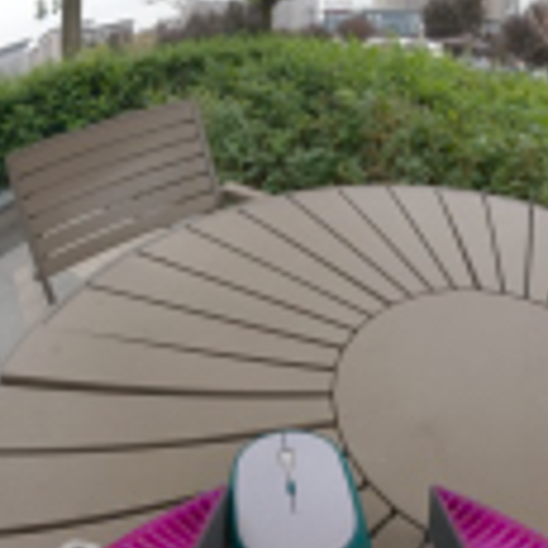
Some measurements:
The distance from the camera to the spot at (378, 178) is 182.4 cm.
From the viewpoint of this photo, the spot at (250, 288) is 35.9 cm away.
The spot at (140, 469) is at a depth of 20.9 cm.
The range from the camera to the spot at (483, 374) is 24.9 cm.
